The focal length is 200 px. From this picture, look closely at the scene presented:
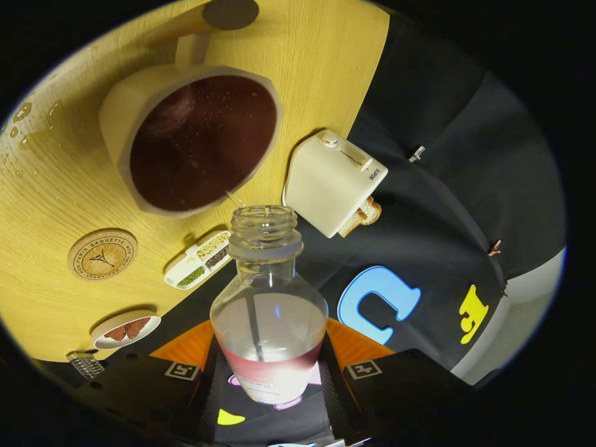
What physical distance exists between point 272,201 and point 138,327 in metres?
0.458

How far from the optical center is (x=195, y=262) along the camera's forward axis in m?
0.319

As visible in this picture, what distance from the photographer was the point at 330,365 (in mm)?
73

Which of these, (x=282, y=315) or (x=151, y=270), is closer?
(x=282, y=315)

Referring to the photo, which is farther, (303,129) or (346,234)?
(346,234)

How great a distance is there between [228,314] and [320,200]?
327mm

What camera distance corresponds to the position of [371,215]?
0.434 metres

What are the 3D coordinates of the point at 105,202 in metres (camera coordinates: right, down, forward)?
(-0.178, -0.026, 0.125)

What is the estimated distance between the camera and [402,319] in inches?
23.46

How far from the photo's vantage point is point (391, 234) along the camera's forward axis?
2.353ft

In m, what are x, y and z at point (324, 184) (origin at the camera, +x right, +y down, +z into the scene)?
(0.046, -0.078, 0.344)

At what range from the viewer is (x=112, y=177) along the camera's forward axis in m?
0.117

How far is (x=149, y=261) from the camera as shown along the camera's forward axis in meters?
0.240

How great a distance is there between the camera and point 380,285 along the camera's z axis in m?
0.635

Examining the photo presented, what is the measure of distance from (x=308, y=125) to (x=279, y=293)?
0.332 meters

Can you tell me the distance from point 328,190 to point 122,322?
446 millimetres

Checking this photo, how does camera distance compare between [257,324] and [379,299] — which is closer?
[257,324]
